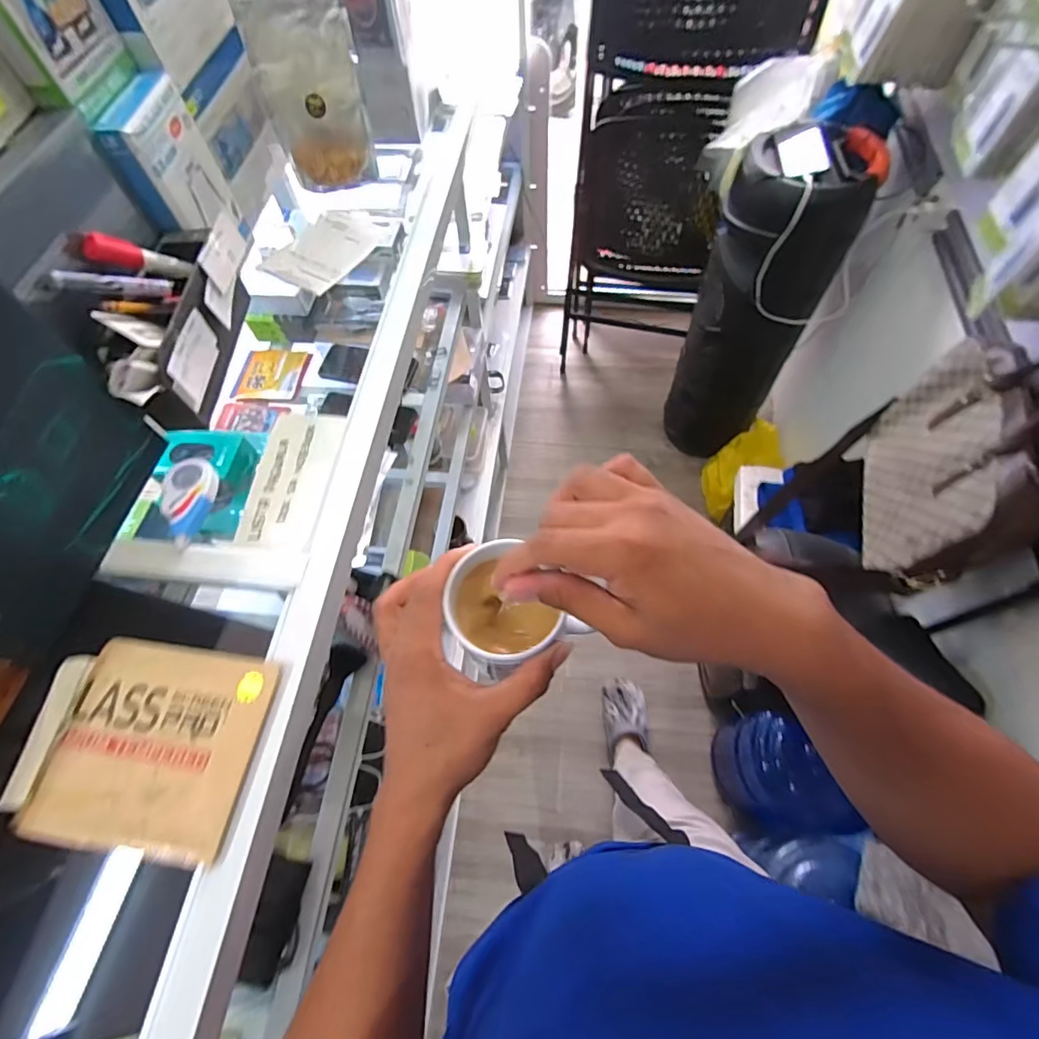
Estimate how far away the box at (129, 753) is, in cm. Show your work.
Edge pixels: (30, 734), (244, 780)
True span ≈ 17.1 cm
Apparent span = sqrt((244 - 30)^2 + (780 - 734)^2) = 219 px
Focal length ≈ 500 px
Distance from the camera = focal length * true span / apparent span = 500 * 17.1 / 219 = 39.0 cm
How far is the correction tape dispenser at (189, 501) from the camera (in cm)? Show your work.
Edge pixels: (210, 463), (170, 535)
True span ≈ 7.9 cm
Apparent span = sqrt((210 - 170)^2 + (535 - 463)^2) = 82 px
Distance from the camera = focal length * true span / apparent span = 500 * 7.9 / 82 = 48.2 cm
